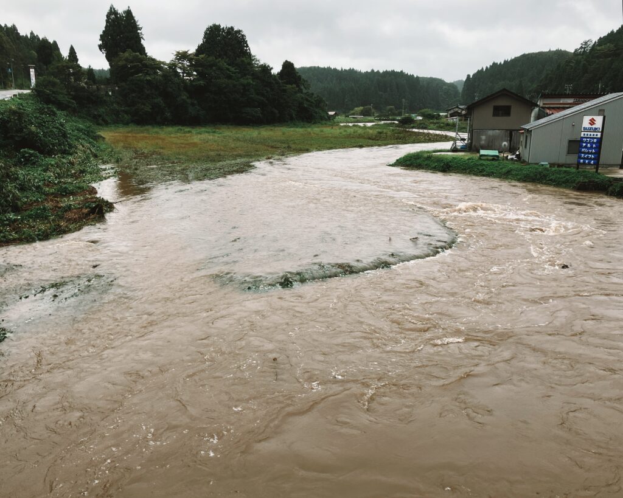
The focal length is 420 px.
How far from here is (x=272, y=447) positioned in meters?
4.34

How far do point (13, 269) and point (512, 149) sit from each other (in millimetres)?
34070

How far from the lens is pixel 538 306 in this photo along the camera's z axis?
24.4 ft

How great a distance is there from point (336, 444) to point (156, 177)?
2082cm

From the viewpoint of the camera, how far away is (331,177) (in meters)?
23.5

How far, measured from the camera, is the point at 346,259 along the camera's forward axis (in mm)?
9805

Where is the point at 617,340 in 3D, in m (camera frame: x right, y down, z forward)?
(4.54, 1.36, 6.30)

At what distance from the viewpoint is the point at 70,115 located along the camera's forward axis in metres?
41.0

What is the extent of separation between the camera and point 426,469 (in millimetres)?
4055

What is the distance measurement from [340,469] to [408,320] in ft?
11.0

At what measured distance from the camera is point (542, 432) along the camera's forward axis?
4.48 meters

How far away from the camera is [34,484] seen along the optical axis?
3.91 meters

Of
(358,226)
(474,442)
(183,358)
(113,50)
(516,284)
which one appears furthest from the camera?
(113,50)

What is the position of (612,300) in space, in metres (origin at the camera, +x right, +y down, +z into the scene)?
(5.44, 0.93, 7.68)

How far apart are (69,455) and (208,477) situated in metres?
1.48

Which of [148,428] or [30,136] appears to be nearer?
[148,428]

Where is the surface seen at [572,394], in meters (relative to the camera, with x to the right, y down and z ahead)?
(3.13, 1.75, 5.10)

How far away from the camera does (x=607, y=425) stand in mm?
4566

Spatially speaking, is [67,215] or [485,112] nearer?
[67,215]

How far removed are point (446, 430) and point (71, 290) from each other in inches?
284

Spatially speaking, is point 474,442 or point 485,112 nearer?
point 474,442

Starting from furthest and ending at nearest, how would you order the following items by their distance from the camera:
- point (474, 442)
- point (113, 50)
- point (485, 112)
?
point (113, 50), point (485, 112), point (474, 442)

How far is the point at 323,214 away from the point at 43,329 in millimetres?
9460
